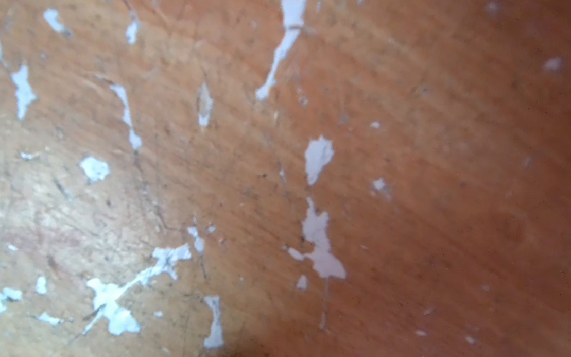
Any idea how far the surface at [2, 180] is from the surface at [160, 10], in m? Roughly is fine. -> 0.05 metres
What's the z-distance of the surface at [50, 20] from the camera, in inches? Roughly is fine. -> 3 inches
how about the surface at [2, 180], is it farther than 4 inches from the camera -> no
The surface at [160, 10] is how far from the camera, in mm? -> 71 millimetres
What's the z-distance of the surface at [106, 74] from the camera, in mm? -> 72 millimetres
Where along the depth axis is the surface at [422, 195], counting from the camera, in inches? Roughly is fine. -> 3 inches
